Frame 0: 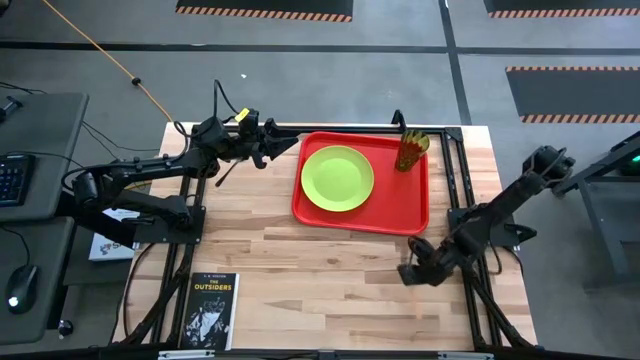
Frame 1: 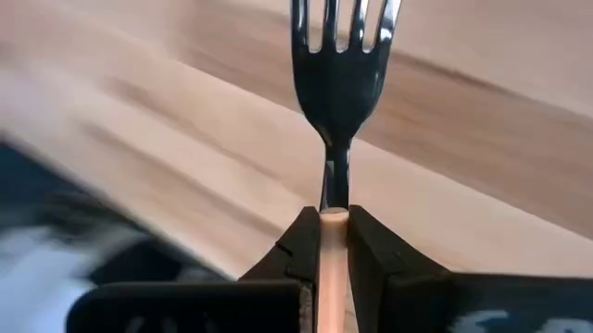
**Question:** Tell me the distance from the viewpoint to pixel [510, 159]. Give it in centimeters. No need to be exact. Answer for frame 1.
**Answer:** 12 centimetres

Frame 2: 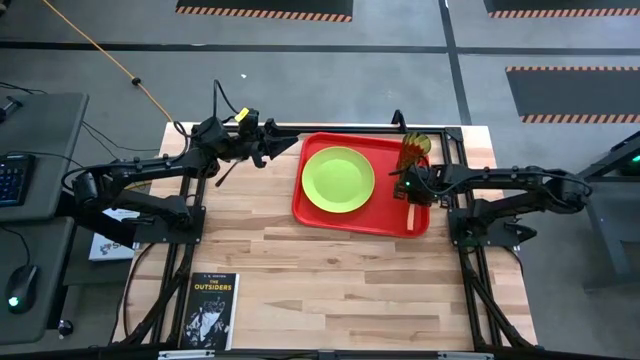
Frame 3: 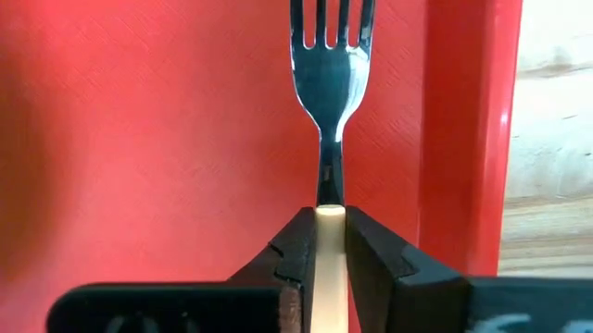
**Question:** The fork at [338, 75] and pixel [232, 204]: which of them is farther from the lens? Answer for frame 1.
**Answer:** pixel [232, 204]

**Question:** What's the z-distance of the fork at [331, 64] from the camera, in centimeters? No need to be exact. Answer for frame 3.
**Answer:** 10 centimetres

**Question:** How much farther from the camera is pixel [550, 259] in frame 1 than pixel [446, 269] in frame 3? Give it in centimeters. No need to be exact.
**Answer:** 7 centimetres

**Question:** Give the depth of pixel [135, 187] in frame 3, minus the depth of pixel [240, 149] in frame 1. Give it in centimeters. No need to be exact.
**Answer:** -5 centimetres

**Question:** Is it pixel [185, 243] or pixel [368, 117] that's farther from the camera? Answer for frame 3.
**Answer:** pixel [185, 243]

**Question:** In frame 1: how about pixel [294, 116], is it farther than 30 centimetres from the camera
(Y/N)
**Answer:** N

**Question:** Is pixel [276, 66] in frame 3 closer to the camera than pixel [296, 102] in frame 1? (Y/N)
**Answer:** Y

